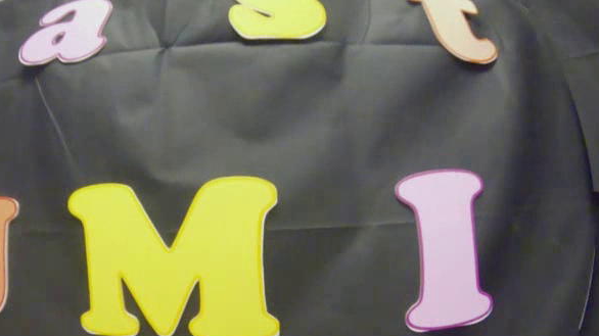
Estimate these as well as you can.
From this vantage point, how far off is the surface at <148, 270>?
44 centimeters
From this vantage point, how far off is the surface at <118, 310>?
41 centimeters
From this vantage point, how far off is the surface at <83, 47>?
51 centimeters
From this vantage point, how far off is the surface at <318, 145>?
52 centimeters
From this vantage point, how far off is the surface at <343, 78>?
56 centimeters
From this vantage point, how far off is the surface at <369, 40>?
58 centimeters
